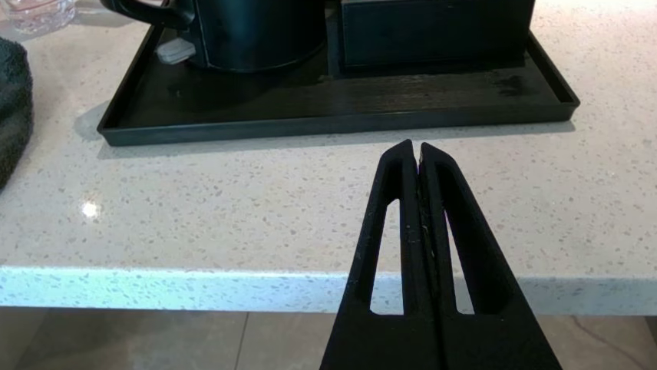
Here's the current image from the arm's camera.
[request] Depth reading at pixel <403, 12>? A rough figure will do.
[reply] Roughly 16 in.
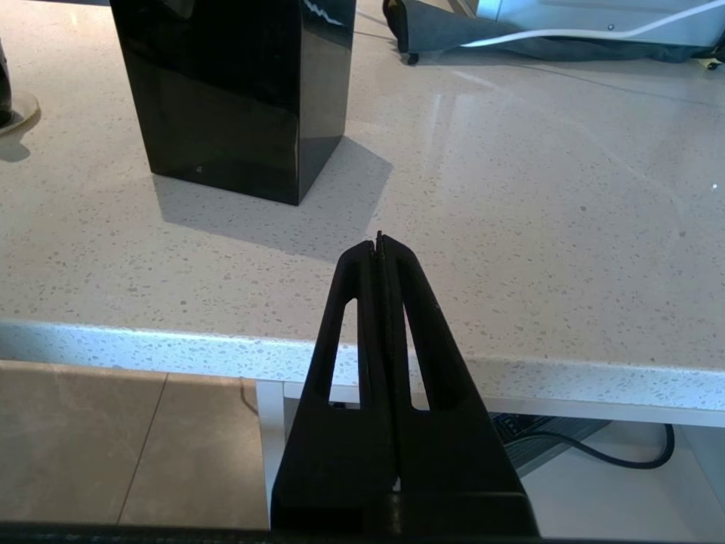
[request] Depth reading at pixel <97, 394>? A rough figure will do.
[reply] Roughly 47 in.
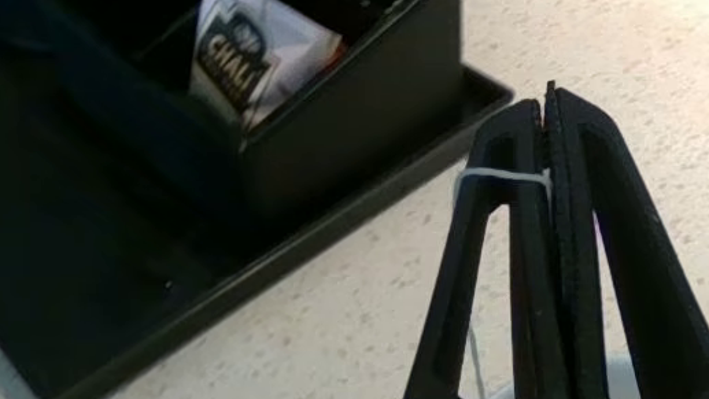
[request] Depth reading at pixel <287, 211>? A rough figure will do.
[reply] Roughly 15 in.
